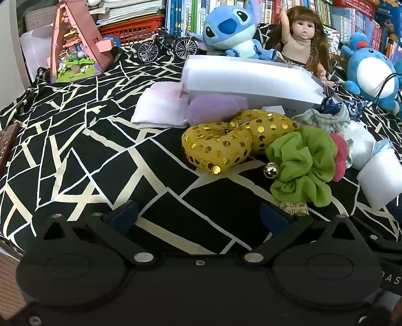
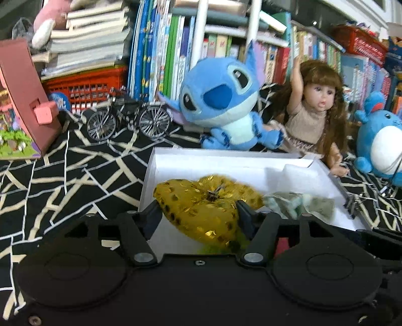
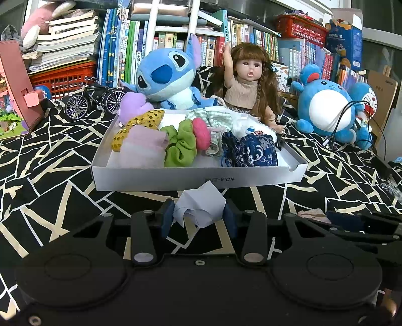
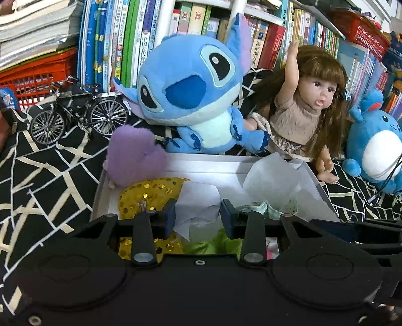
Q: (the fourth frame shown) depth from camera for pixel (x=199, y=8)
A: Around 242mm.
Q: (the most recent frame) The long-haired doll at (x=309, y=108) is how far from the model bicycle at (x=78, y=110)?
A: I'd say 385mm.
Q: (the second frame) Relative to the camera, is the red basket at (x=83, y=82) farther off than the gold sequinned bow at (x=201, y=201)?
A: yes
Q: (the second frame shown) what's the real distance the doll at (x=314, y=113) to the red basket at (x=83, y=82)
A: It's about 493mm.
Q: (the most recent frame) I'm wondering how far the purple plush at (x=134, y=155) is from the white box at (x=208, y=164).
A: Somewhere around 99mm.
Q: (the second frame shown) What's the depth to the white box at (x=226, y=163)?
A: I'd estimate 292mm.
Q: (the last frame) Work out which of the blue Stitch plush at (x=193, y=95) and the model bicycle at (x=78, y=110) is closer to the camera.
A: The blue Stitch plush is closest.
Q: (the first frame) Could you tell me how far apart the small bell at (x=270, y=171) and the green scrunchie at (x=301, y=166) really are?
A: My estimate is 27mm.
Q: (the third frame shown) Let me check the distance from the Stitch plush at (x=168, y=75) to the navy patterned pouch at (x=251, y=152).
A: Just about 247mm.
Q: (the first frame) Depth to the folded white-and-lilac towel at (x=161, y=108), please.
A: That's 205mm.
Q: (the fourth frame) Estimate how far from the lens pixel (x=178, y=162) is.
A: It's roughly 237mm from the lens.
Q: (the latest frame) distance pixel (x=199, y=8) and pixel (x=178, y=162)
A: Just about 262mm.
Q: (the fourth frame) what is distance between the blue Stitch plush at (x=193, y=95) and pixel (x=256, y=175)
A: It comes to 124mm.
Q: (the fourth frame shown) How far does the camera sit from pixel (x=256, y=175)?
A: Somewhere near 229mm.
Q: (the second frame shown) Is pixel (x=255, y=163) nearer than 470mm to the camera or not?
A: yes
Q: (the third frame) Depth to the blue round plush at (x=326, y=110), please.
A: The blue round plush at (x=326, y=110) sits about 436mm away.
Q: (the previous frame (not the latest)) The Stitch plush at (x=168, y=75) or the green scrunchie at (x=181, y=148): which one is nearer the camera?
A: The green scrunchie is in front.
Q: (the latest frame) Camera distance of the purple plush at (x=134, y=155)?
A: 193mm or so.
